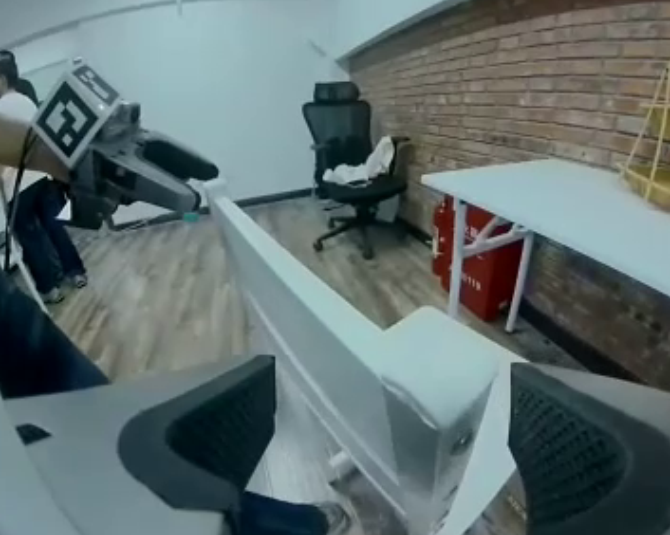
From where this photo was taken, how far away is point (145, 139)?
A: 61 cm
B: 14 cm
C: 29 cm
C
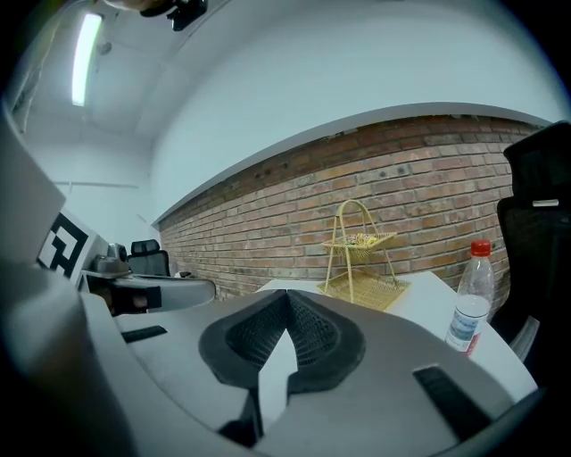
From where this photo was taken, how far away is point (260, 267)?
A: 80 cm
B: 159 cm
A
